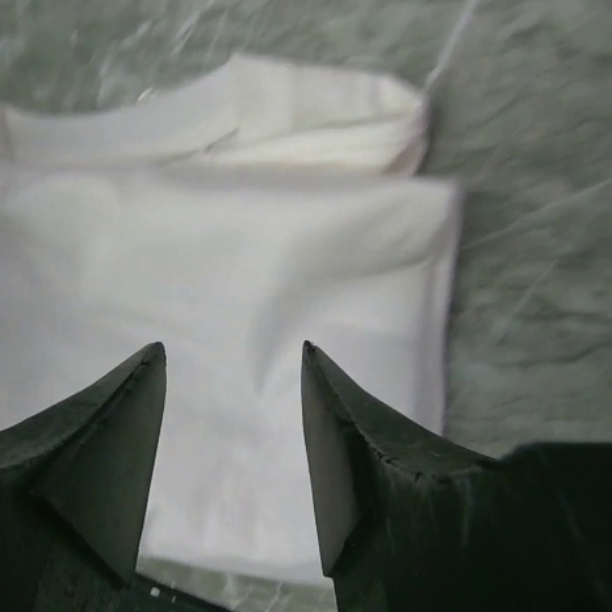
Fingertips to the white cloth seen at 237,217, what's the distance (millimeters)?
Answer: 100 millimeters.
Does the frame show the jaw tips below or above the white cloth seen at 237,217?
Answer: Below.
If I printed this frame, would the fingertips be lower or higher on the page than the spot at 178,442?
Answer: Higher.
